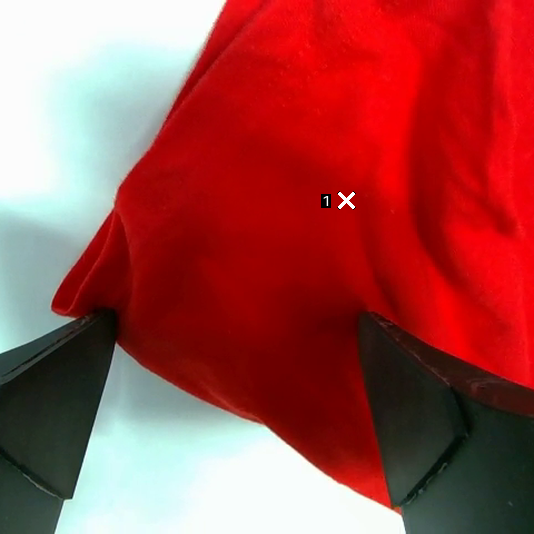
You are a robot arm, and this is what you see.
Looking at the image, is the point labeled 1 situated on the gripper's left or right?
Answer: right
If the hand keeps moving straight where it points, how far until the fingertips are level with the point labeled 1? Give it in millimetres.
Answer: 18
